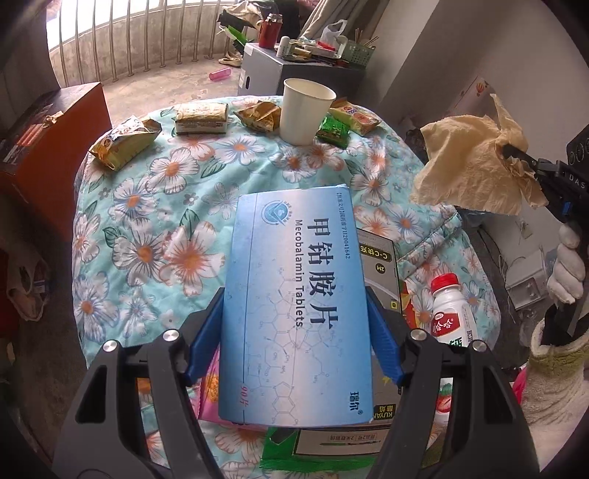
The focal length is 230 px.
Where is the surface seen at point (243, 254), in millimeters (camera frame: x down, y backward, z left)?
(11, -120, 28)

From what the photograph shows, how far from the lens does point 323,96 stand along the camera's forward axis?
28.4cm

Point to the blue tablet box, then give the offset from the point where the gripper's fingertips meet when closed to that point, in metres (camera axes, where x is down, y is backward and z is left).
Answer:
(295, 302), offset (-0.003, 0.028, 0.000)

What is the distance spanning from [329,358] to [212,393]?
119mm

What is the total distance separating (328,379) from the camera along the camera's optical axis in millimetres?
82

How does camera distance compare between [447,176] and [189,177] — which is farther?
[189,177]

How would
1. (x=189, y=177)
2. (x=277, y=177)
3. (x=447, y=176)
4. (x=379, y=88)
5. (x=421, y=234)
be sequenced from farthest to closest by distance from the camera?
(x=379, y=88) → (x=421, y=234) → (x=277, y=177) → (x=189, y=177) → (x=447, y=176)

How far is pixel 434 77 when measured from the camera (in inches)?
42.77

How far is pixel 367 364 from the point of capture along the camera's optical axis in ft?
0.275

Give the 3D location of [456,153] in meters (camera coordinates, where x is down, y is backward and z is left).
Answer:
(-0.088, -0.188, -0.173)

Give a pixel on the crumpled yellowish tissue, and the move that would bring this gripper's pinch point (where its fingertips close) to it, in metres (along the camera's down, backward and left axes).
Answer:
[475, 166], offset (-0.107, -0.046, -0.191)

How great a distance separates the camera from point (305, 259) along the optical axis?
0.374 feet

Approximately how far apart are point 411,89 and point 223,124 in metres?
1.449

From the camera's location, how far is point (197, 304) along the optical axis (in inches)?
7.10

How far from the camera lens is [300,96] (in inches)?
9.67

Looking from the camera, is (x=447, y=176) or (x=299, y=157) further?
(x=299, y=157)

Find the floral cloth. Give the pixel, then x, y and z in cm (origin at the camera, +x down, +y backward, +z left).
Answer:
[147,206], at (-3.0, -20.6, 16.1)

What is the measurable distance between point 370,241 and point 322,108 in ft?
0.601

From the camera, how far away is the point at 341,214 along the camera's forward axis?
12.6 cm

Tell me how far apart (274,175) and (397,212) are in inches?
7.23

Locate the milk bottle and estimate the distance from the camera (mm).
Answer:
(451, 313), 214 mm
